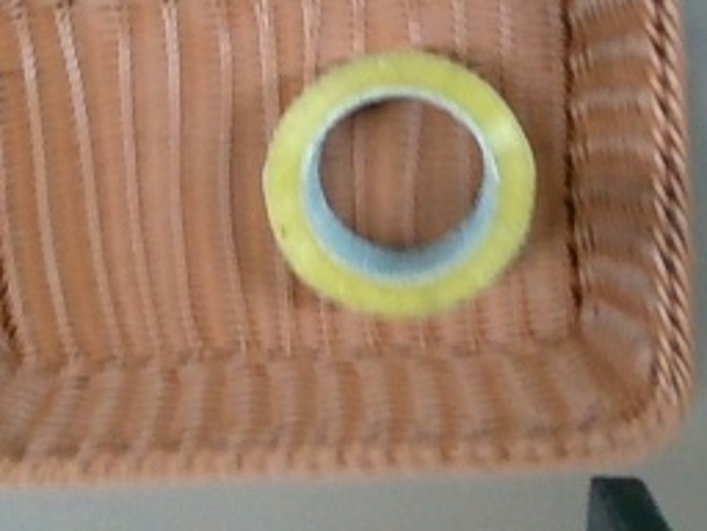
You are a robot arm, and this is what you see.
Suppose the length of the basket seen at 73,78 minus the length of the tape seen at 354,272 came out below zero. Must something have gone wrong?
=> yes
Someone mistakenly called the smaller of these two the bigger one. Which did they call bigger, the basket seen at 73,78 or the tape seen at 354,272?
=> the tape
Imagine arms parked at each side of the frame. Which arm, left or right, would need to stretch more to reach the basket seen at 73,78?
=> right
